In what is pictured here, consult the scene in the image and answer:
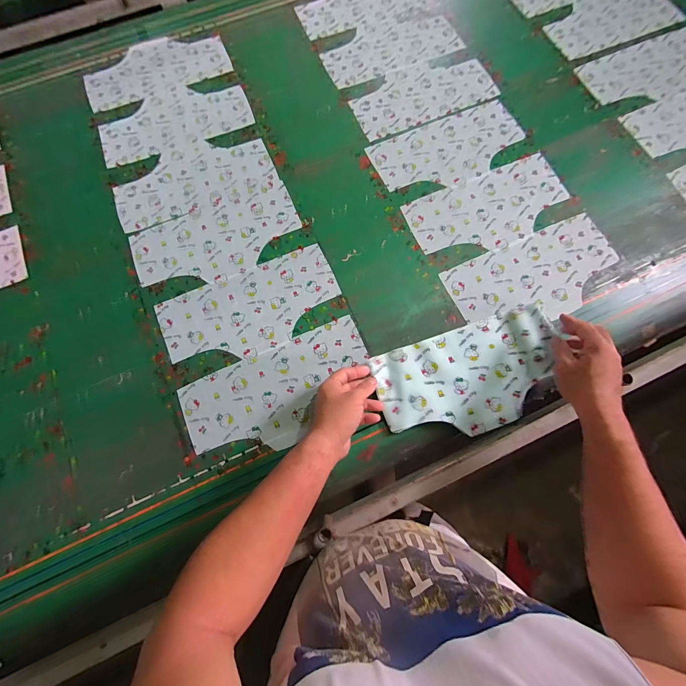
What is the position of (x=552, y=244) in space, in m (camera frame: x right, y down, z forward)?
(0.411, -0.193, 0.655)

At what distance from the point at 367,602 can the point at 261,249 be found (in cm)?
58.1

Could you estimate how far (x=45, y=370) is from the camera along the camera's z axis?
0.603 metres

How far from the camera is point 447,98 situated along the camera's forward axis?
2.523 feet

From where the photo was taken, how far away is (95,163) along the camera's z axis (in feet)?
2.358

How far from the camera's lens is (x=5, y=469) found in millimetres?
553

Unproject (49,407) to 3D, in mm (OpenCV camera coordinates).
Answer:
(-514, 113, 586)

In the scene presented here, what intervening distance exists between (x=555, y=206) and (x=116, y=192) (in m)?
0.909

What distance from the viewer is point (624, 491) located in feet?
1.317

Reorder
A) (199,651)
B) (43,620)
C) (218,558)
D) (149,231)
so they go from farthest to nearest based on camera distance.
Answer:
(149,231) → (43,620) → (218,558) → (199,651)

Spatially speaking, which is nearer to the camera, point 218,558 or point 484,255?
point 218,558

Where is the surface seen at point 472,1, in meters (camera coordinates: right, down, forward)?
(0.339, -0.892, 0.876)

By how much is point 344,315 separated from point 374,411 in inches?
7.25

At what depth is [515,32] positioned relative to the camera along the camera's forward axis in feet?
2.743

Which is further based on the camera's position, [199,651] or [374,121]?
[374,121]

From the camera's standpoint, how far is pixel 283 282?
63.8 cm

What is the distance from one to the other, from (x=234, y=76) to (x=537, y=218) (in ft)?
2.492

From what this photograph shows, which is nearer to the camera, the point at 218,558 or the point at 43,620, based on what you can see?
the point at 218,558

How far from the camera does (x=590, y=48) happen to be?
2.686 ft

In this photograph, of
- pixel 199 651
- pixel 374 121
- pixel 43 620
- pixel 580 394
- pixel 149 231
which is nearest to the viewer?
pixel 199 651

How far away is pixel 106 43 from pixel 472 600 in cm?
133.2

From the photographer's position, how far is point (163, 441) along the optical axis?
56.2 cm

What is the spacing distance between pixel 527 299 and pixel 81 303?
83.6cm
